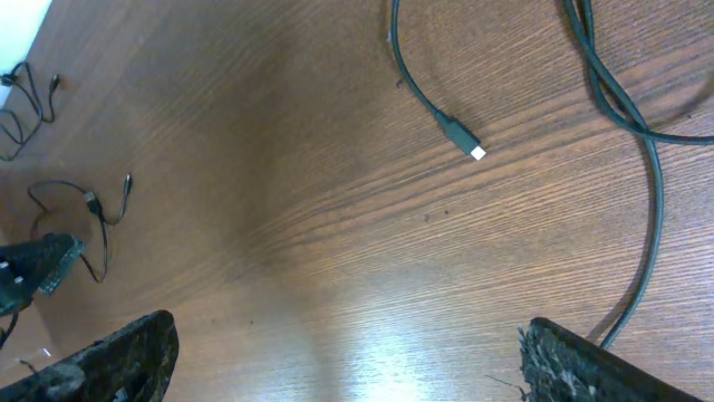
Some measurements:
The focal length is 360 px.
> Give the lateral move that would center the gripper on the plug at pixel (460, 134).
Right: 2.7 inches
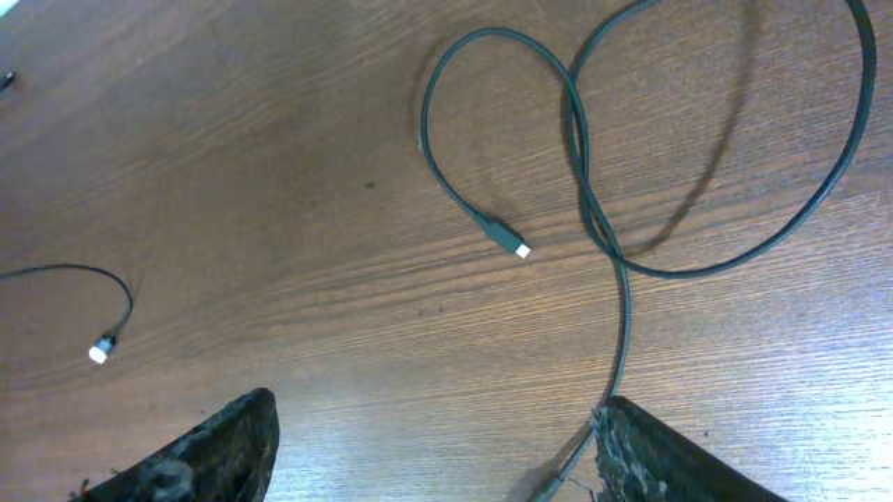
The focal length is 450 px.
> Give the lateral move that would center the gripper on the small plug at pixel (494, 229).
Right: 1.2 inches
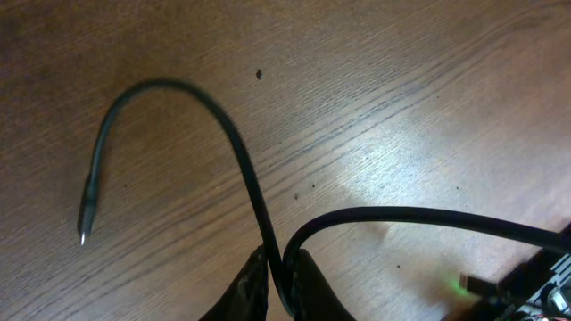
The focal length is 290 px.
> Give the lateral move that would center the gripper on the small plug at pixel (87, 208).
Left: 4.6 inches
